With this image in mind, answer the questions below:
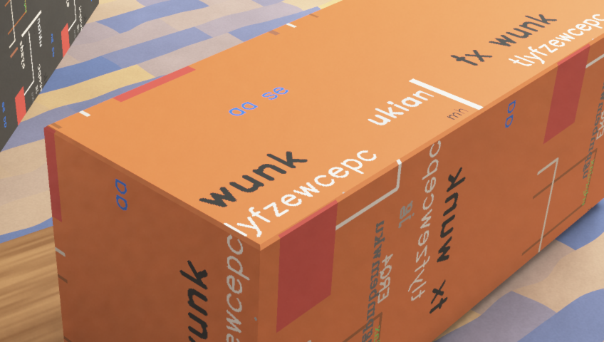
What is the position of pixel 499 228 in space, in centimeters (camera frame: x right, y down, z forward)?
(5.9, 1.7, 31.5)

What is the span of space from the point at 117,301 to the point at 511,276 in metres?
0.14

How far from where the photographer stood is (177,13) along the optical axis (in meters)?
0.51

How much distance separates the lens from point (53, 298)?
0.32 meters

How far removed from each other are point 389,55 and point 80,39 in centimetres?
21.8

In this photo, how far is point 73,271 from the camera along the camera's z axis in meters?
0.28

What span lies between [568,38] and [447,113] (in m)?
0.07

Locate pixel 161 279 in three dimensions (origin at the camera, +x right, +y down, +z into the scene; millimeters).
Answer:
(-33, 26, 249)

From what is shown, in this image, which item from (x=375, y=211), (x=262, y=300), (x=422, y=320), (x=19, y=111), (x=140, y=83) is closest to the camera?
(x=262, y=300)

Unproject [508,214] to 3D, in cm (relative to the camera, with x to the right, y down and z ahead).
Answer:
(6.2, 1.3, 31.6)

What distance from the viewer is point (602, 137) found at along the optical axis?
354 mm

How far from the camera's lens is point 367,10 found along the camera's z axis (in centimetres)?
32.8

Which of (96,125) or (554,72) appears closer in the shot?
(96,125)

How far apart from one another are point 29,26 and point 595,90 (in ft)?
0.71

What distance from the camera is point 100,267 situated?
0.27 meters

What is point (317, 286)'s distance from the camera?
244mm

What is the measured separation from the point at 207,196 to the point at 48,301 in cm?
10.4

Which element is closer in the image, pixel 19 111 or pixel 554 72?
pixel 554 72

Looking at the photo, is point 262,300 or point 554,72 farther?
point 554,72

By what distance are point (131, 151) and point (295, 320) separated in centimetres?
5.6

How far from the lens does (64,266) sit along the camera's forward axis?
27.8 centimetres

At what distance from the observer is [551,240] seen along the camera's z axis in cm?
35.4

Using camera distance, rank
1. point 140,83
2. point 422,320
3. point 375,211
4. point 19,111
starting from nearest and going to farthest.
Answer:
1. point 375,211
2. point 422,320
3. point 19,111
4. point 140,83
